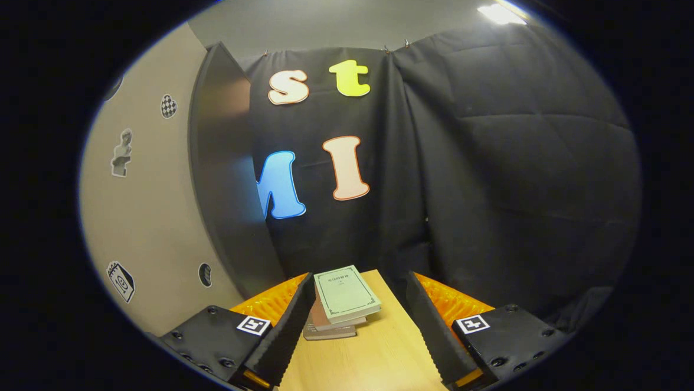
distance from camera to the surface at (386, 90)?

74.2 cm.

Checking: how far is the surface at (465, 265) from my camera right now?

Roughly 53.5 cm from the viewpoint.

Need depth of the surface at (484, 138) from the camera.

The camera is 45.4 cm from the surface at (484, 138).

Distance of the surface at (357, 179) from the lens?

Roughly 77.6 cm.

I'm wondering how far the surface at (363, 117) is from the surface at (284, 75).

Roughly 44.2 cm.

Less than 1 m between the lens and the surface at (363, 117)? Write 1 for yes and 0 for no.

1

